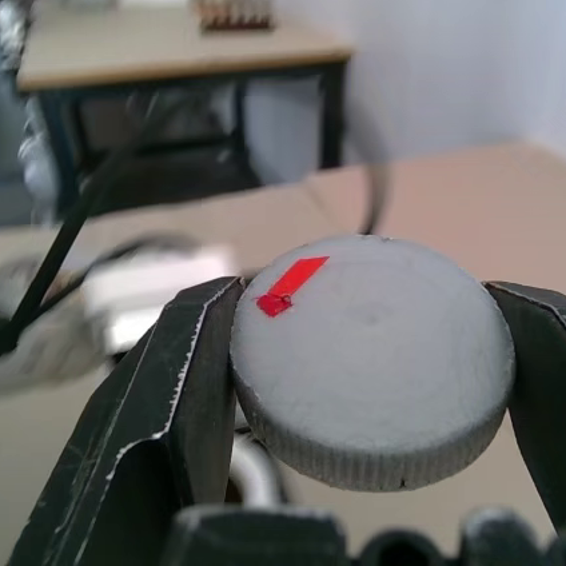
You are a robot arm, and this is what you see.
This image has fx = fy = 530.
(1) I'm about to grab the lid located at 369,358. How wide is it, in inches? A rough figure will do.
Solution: ~2 inches
